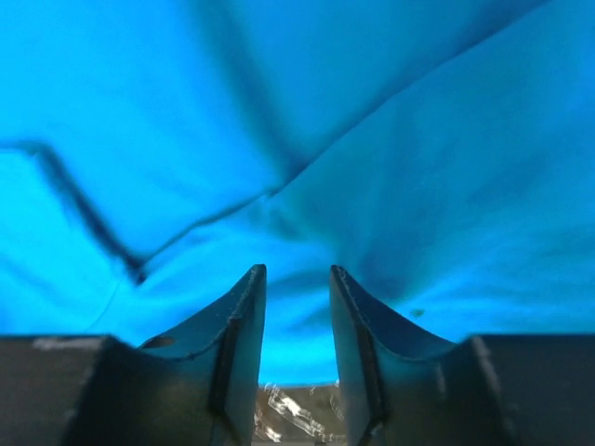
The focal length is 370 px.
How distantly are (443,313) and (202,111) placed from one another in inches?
5.08

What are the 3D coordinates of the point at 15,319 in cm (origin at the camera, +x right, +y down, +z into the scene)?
(-23.4, 7.6, 29.5)

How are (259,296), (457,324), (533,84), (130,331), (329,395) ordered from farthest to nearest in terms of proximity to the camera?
(130,331) → (329,395) → (457,324) → (259,296) → (533,84)

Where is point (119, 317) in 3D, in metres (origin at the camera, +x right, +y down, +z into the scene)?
(-0.119, 0.059, 0.237)

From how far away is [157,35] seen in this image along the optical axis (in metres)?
0.125

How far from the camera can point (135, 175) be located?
165mm

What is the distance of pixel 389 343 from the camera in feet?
0.240

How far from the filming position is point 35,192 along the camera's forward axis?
199mm

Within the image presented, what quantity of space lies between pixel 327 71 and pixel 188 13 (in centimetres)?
5.0

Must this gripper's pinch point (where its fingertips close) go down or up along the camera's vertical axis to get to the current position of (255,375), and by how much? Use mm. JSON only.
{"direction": "down", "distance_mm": 33}

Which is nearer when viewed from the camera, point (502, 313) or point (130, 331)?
point (502, 313)

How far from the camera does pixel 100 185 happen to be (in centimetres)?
17.7

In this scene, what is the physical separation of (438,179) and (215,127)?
3.28 inches

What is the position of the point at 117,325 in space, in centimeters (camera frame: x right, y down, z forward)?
(-12.4, 6.7, 24.5)

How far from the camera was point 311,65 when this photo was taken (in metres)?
0.112

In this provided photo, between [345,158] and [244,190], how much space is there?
4.4 centimetres

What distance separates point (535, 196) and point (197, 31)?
4.86 inches

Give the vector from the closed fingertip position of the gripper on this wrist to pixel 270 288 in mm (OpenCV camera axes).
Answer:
(-14, 11, 31)

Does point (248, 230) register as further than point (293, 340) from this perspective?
No

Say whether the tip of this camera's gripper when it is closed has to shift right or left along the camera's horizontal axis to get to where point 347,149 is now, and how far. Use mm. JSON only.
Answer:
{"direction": "right", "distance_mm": 18}

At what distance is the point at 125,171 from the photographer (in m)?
0.166

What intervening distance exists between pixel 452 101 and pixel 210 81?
0.265ft

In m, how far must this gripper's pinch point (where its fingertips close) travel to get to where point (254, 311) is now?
0.034

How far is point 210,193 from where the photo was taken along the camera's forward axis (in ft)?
0.510

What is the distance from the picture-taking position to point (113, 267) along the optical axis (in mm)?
206

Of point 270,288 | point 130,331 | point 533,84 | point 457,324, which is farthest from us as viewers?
point 130,331

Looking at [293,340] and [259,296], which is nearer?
[259,296]
